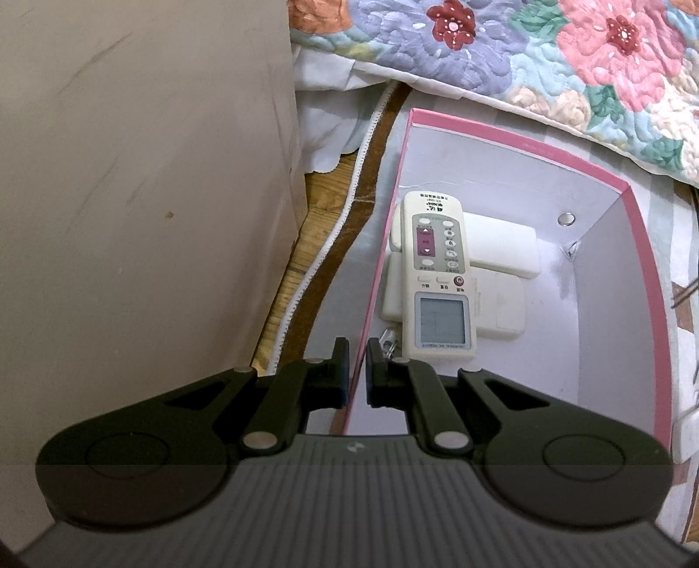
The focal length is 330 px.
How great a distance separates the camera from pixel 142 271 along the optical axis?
0.099m

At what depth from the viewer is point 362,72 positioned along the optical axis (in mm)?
229

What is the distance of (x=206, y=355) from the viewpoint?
0.162 m

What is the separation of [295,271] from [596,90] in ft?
1.135

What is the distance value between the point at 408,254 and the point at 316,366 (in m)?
0.158

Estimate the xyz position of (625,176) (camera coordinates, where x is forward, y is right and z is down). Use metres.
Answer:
(0.298, 0.355, -0.118)

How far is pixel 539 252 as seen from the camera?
0.926 ft

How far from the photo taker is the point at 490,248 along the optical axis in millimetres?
264

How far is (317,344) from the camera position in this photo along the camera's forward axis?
24.1 cm

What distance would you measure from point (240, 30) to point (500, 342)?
270 millimetres

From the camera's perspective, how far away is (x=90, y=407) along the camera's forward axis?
0.076 metres

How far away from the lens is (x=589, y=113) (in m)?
0.237

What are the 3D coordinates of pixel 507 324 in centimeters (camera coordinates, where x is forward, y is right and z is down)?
(23.5, 12.3, 4.4)

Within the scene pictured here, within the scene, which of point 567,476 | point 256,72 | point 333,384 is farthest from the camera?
point 256,72

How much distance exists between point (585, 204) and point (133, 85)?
322 millimetres

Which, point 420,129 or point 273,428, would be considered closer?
point 273,428

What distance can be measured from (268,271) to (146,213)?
0.138m

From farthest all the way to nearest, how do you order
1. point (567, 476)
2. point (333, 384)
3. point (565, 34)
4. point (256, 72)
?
1. point (565, 34)
2. point (256, 72)
3. point (333, 384)
4. point (567, 476)

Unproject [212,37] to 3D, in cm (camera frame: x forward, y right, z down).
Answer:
(9.3, -5.2, -8.7)

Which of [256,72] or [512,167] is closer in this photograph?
[256,72]

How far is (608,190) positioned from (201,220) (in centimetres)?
29.9

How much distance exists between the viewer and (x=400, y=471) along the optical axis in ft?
0.165

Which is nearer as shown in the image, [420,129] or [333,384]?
[333,384]
